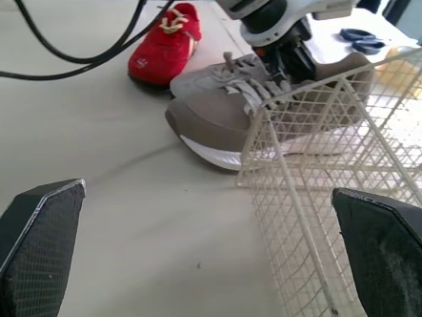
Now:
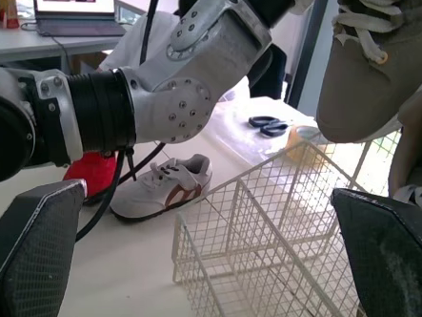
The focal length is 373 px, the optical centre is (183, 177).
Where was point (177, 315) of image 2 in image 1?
[239, 218]
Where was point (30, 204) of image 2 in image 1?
on the gripper
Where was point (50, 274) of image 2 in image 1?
on the gripper
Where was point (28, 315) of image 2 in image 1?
on the gripper
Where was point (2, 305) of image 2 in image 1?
on the gripper
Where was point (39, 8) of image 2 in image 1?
out of view
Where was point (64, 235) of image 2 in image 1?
on the gripper
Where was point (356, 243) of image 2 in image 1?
on the gripper
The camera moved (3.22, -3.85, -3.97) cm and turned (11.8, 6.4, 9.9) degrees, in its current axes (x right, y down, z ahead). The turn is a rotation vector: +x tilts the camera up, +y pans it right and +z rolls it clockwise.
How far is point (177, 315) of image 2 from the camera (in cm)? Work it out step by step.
In image 1: (239, 218)
Lens distortion: small
Corrected for the turn = (239, 218) rotated by (-11.8, -6.4, -9.9) degrees = (212, 290)
Shift in x = 212 - 177 = 35 px
Pixels from centre = 212 - 183 = 29 px
Depth = (focal length * move right - pixels from centre * move ahead) / shift = (373 * 3.22 - 29 * (-3.97)) / 35 = (1201.06 - (-115.13)) / 35 = 1316.19 / 35 = 37.6 cm
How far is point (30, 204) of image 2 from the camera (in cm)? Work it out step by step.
In image 1: it moves with the camera, so can't triangulate
Depth ≈ 7.6 cm
